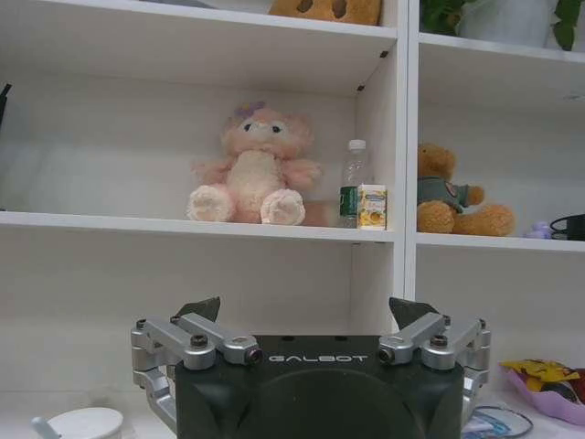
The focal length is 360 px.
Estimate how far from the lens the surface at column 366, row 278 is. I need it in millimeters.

approximately 701 millimeters

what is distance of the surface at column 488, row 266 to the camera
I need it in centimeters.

approximately 84.4 centimeters

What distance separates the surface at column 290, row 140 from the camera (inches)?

approximately 27.7 inches

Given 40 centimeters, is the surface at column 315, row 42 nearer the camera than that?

no

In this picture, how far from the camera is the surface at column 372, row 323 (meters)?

approximately 0.653 meters

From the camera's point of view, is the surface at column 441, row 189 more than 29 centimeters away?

yes

